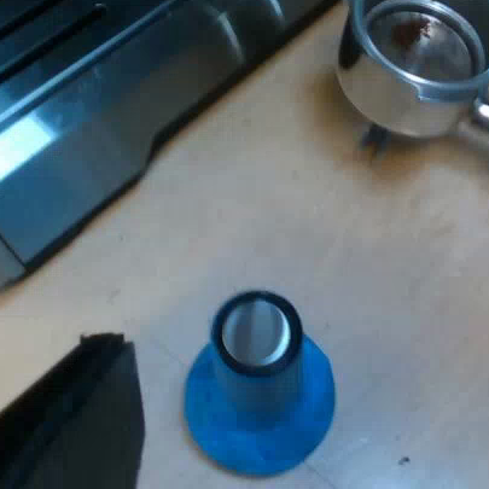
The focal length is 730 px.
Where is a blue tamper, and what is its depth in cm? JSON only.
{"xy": [257, 388], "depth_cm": 19.4}
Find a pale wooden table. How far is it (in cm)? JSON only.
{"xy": [391, 248], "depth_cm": 28.6}
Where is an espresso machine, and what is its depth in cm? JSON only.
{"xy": [88, 65], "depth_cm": 25.2}
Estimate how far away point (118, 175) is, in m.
0.271
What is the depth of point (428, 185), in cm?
30.1
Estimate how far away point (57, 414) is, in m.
0.088
